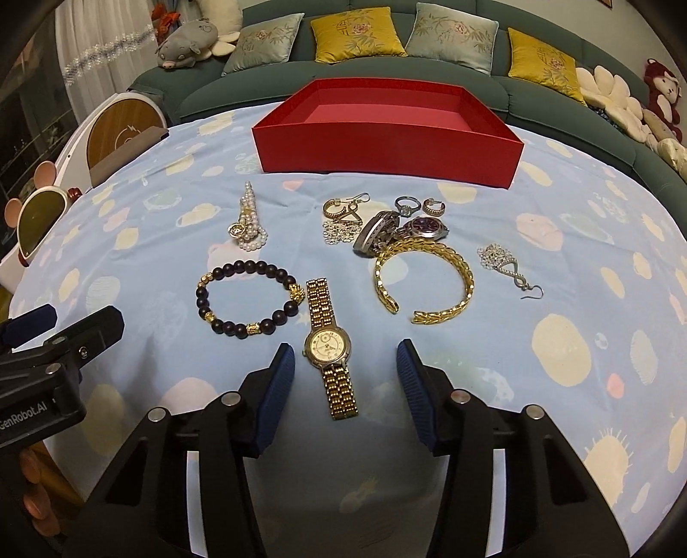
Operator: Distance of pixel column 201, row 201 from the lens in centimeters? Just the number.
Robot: 22.5
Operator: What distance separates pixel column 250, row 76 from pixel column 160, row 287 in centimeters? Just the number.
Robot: 115.8
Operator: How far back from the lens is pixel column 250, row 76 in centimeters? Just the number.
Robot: 85.2
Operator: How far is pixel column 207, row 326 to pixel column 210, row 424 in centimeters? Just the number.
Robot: 9.1
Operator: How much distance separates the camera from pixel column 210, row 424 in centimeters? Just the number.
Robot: 6.2
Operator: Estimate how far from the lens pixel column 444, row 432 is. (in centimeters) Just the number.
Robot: 6.4
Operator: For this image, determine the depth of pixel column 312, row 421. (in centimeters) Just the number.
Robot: 10.6
